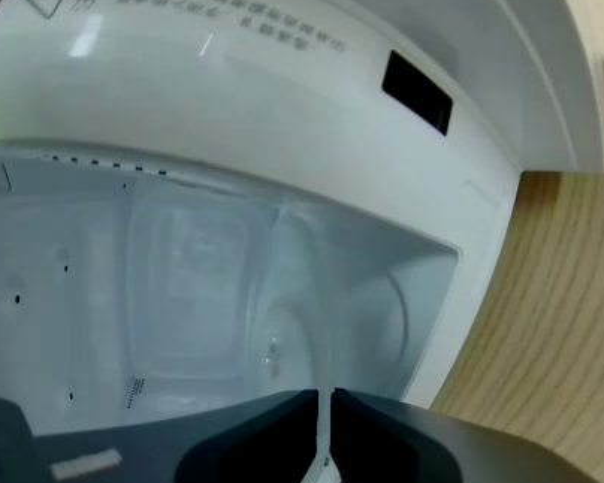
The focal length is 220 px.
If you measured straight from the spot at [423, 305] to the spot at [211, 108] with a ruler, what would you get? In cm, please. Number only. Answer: 8.1
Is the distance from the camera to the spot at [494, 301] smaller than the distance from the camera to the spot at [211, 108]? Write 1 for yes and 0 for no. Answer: 0
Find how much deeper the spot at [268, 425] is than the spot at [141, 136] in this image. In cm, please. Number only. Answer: 3.2
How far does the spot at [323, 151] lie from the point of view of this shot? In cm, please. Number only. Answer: 4.0
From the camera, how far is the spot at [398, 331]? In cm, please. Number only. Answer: 8.0
